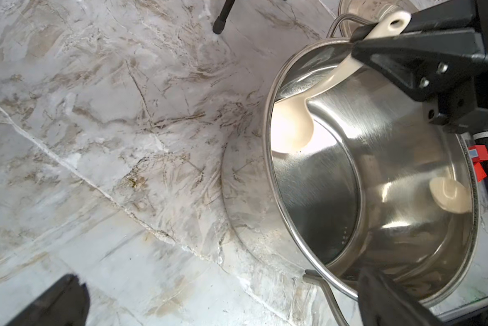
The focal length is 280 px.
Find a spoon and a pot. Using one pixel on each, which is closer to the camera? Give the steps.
Spoon: pixel (290, 109), depth ≈ 34.1 cm
Pot: pixel (331, 206), depth ≈ 44.0 cm
Compare the depths: 34.1 < 44.0
Closer: spoon
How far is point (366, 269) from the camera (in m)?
0.090
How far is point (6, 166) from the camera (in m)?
0.328
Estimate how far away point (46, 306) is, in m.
0.077
